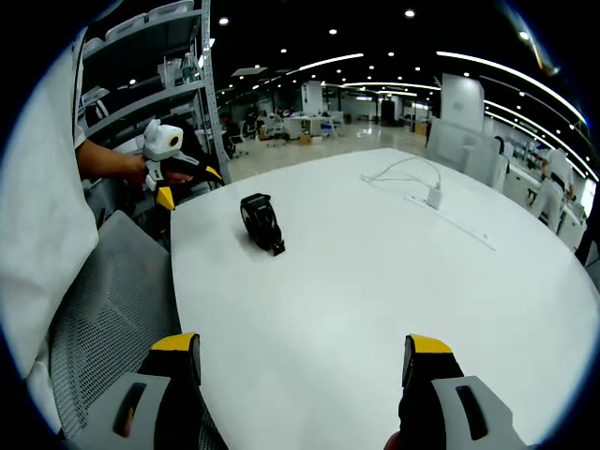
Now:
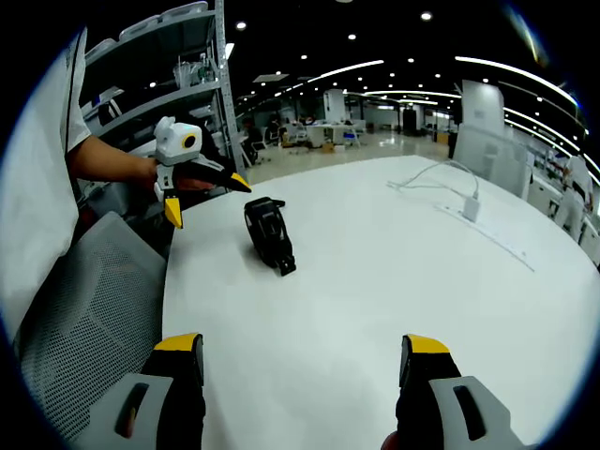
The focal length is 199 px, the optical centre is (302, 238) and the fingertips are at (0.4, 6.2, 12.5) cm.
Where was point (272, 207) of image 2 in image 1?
[264, 201]
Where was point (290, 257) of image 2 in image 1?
[280, 241]
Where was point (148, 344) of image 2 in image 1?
[164, 328]
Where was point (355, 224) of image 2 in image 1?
[333, 213]
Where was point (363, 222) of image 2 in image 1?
[339, 211]
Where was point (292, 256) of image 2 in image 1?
[282, 240]
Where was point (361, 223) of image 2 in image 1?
[338, 212]
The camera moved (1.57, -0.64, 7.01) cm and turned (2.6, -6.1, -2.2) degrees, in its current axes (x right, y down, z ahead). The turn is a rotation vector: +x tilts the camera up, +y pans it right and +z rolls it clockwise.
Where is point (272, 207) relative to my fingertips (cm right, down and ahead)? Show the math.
In image 1: (264, 201)
Lens distortion: small
With the camera's turn undone = (264, 201) rotated by (-2.6, 6.1, 2.2) degrees = (287, 210)
Disparity in x = 287 − 272 = 15 px
Pixels from centre = 287 − 302 = -15 px
Depth = (focal length × move right − pixels from centre × move ahead) ÷ disparity = (199 × 1.57 − (-15) × 7.01) ÷ 15 = (312.43 − (-105.15)) ÷ 15 = 417.58 ÷ 15 = 27.8 cm
Right of the camera = (x − centre x) × depth ÷ focal length = (272 − 302) × 27.8 ÷ 199 = -4.2 cm
Down from the camera = (y − centre y) × depth ÷ focal length = (207 − 238) × 27.8 ÷ 199 = -4.3 cm
Offset = (right, down, depth) − fingertips = (-4.2, -4.3, 27.8) − (0.4, 6.2, 12.5) = (-4.6, -10.5, 15.3) cm
Is that point where the fingertips would close? no
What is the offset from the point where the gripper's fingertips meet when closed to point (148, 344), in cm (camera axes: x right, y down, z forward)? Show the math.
In image 1: (164, 328)
Lens distortion: too large to triangulate
Estimated depth ≈ 18.5 cm
Right of the camera ≈ -21.5 cm
Down from the camera ≈ 14.8 cm
Offset = (right, down, depth) − fingertips = (-21.5, 14.8, 18.5) − (0.4, 6.2, 12.5) = (-21.9, 8.6, 6.0) cm
Is that point where the fingertips would close? no
